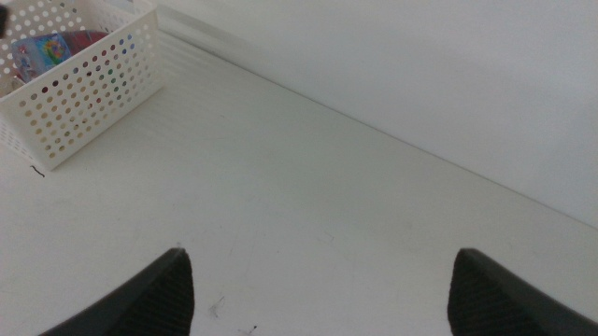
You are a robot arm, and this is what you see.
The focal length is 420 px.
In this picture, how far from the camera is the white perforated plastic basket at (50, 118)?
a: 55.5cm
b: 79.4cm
a: 55.5cm
